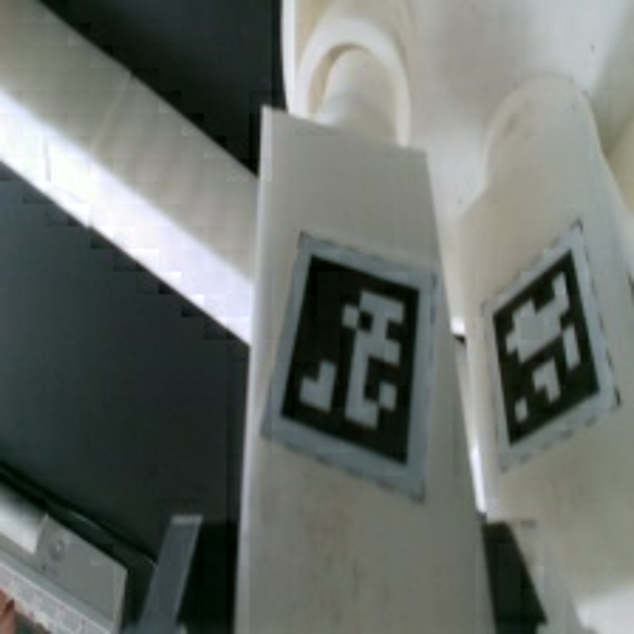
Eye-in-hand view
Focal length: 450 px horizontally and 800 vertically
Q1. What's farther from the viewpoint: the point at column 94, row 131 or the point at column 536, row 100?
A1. I think the point at column 94, row 131.

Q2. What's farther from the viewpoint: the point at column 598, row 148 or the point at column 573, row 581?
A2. I think the point at column 598, row 148.

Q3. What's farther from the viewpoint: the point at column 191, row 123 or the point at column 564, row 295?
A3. I think the point at column 191, row 123.

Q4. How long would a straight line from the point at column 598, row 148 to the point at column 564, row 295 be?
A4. ~0.026 metres

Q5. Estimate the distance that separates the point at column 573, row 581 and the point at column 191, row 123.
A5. approx 0.150 metres

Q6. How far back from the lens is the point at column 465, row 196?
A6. Estimated at 0.154 metres.

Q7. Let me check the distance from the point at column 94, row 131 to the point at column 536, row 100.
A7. approx 0.141 metres

